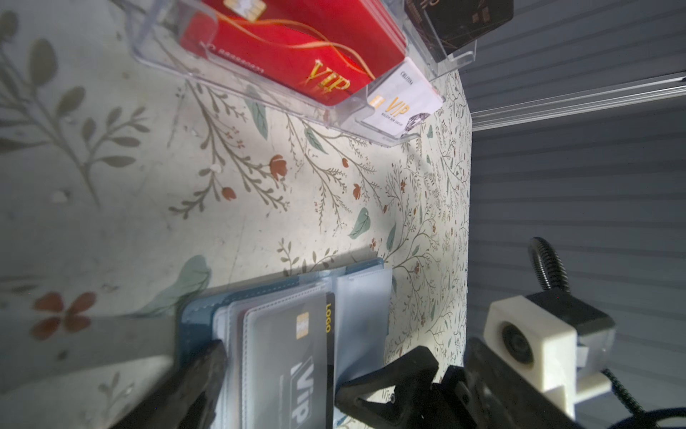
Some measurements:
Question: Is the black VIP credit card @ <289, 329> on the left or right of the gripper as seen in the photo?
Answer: left

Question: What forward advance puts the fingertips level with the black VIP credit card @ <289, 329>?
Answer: 2.0 centimetres

